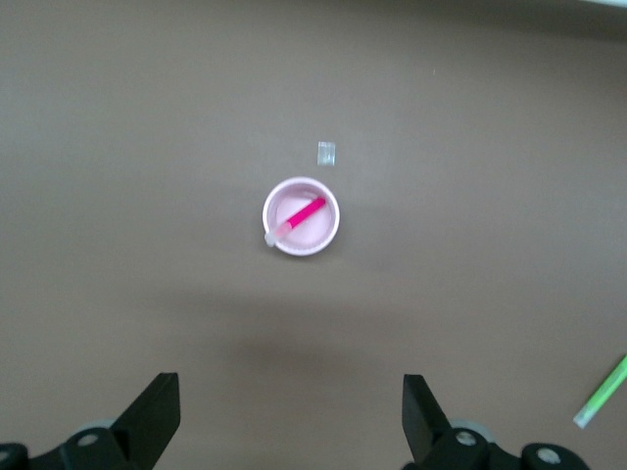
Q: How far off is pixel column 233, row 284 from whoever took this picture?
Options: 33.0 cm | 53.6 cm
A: 53.6 cm
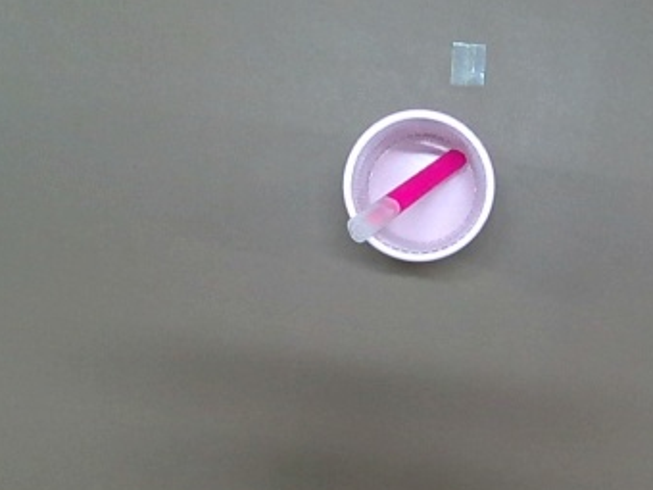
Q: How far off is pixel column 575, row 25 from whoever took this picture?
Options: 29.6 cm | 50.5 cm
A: 50.5 cm
